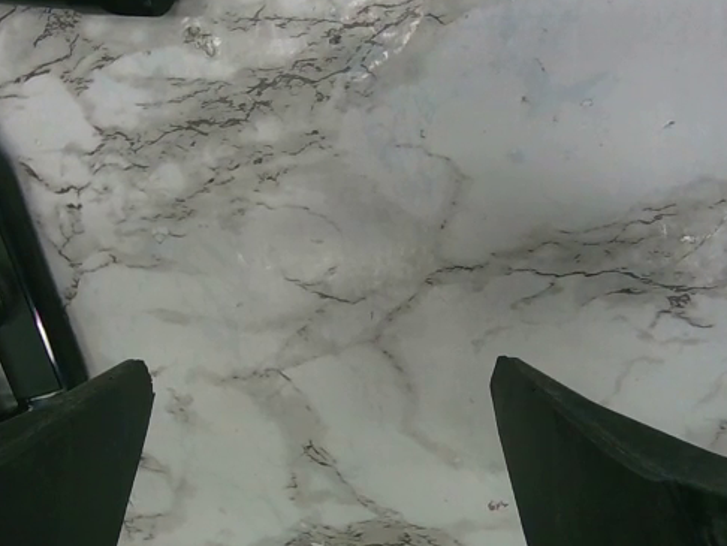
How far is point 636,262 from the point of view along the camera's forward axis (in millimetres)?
168

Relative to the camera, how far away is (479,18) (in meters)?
0.158

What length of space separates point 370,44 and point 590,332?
0.350 ft

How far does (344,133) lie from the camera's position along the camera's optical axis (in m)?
0.179

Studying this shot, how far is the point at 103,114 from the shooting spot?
0.200 metres

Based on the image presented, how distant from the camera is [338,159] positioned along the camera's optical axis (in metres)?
0.182

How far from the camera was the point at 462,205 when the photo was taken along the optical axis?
0.176m

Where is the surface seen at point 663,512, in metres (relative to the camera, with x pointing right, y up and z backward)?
(0.036, -0.029, -0.069)

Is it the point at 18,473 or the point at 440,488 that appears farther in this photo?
the point at 440,488

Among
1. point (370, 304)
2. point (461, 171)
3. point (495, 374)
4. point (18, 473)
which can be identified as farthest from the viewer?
point (370, 304)

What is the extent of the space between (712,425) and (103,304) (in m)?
0.219

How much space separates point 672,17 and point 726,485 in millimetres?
121

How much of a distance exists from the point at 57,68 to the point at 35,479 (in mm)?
160

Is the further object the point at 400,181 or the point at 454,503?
the point at 454,503

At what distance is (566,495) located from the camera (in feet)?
0.326

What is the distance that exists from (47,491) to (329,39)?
13.6 centimetres

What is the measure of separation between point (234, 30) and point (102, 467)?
0.423ft

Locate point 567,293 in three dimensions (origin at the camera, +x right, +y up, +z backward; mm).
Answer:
(61, -6, -177)

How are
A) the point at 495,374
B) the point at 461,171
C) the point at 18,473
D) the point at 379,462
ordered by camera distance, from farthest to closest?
the point at 379,462 → the point at 461,171 → the point at 495,374 → the point at 18,473

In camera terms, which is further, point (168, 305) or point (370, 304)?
point (168, 305)

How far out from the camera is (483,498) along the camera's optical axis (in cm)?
21.2

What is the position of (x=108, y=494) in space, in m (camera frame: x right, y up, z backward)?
(-0.052, -0.045, -0.116)

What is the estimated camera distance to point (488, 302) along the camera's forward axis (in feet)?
0.606
